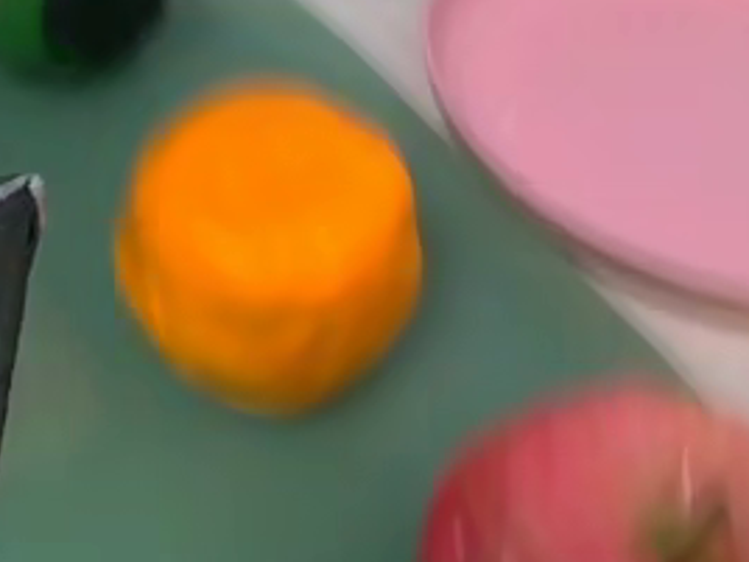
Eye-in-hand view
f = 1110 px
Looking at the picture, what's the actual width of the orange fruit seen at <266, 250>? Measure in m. 0.066
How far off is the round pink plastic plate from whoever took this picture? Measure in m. 0.377
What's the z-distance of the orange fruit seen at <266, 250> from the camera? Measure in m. 0.228
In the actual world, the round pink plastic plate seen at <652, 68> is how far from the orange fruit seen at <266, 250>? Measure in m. 0.199
